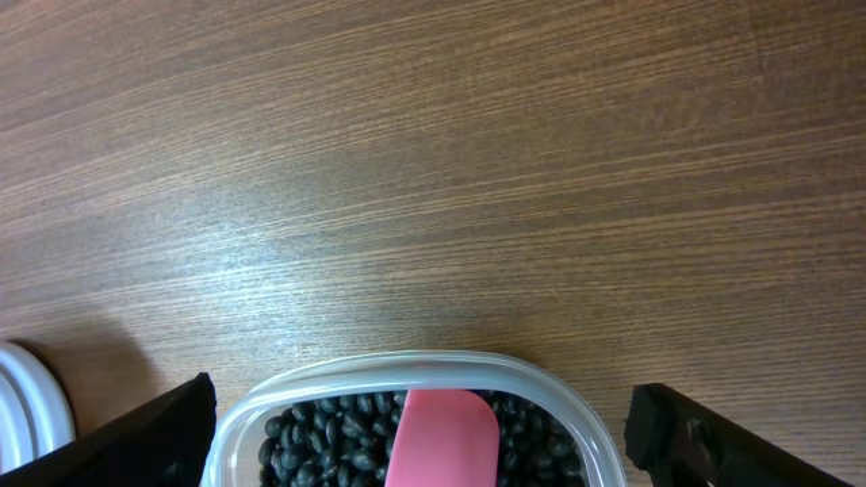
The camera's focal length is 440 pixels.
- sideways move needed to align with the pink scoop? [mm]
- Right by 6 mm
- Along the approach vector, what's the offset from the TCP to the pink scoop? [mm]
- 35 mm
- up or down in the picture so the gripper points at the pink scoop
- Down
